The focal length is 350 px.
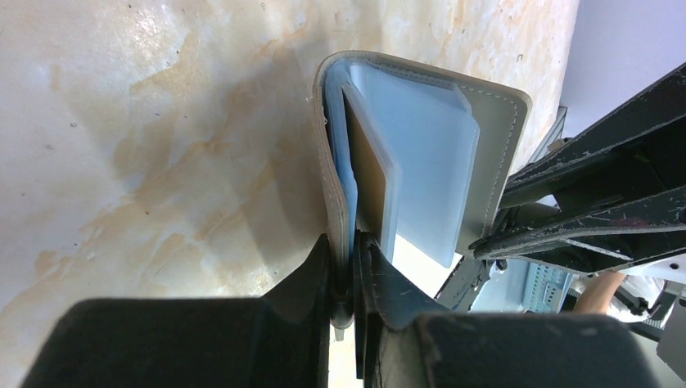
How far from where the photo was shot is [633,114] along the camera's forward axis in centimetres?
15.1

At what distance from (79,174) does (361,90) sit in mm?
99

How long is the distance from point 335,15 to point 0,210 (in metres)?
0.14

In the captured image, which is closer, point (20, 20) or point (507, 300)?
point (20, 20)

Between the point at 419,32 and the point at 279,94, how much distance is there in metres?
0.12

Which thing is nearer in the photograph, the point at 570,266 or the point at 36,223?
the point at 36,223

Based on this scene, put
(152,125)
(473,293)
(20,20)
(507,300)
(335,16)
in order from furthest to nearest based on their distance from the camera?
(507,300) > (473,293) > (335,16) > (152,125) > (20,20)

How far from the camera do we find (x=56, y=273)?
0.349ft

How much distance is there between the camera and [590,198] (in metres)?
0.17

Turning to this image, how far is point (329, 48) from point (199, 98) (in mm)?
70

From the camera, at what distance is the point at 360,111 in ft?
0.40

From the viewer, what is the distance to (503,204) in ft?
0.58

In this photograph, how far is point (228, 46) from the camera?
0.421 feet

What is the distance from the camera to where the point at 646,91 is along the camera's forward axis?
151 millimetres

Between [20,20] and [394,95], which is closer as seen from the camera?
[20,20]

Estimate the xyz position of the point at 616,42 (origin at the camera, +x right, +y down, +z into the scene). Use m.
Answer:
(0.461, -0.256, 0.582)

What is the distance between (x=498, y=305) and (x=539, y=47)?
486 mm

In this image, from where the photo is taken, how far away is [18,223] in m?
0.10

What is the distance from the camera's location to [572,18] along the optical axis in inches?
21.16

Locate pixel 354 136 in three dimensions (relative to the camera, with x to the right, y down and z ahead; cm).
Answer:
(0.4, -2.0, 12.4)

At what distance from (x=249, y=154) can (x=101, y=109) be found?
55 millimetres

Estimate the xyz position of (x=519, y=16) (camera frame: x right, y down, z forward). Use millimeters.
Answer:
(179, -179, 352)

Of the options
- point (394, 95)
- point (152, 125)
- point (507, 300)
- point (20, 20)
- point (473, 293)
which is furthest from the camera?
point (507, 300)
